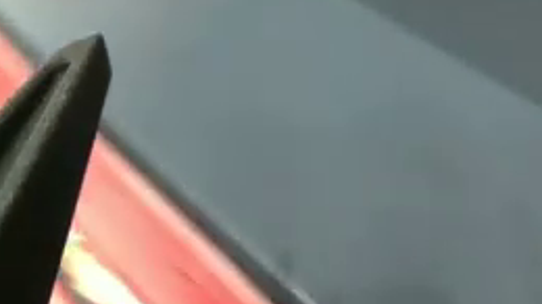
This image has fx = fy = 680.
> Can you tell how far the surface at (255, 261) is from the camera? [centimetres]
Looks like 22.9 centimetres.
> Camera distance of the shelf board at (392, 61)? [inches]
Maybe 11.3 inches.
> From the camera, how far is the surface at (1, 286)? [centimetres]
Close to 8.7 centimetres.
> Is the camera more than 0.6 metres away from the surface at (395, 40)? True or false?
False
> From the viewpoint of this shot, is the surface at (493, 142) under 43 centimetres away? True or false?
True
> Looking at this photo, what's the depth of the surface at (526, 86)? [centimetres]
Depth: 27.2 centimetres.
